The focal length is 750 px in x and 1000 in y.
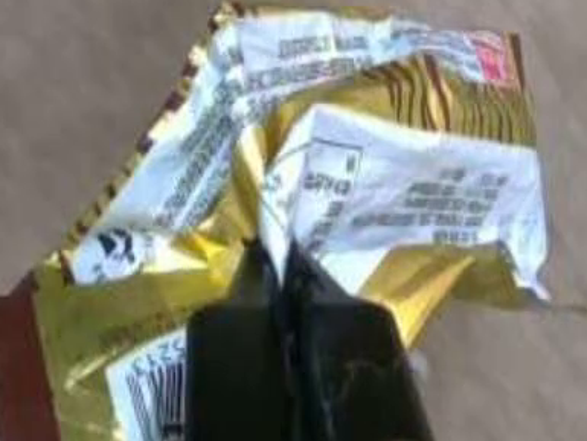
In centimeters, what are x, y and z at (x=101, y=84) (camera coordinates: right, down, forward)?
(-8.3, -4.4, 31.9)

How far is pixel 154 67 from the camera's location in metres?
0.330

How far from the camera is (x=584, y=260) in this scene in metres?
0.373

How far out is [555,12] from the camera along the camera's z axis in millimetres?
422

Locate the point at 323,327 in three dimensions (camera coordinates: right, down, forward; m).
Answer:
(0.005, 0.013, 0.121)

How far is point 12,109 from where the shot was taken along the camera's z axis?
0.990 ft

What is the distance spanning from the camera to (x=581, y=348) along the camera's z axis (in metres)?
0.356

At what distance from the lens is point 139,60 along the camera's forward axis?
0.329 metres

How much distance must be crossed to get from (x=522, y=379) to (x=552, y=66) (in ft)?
0.443

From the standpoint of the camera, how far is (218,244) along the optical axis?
0.467 feet

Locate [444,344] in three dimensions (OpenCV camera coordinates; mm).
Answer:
(65, 41, 332)

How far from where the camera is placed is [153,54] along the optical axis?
1.089 ft

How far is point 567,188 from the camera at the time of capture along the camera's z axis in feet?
1.260
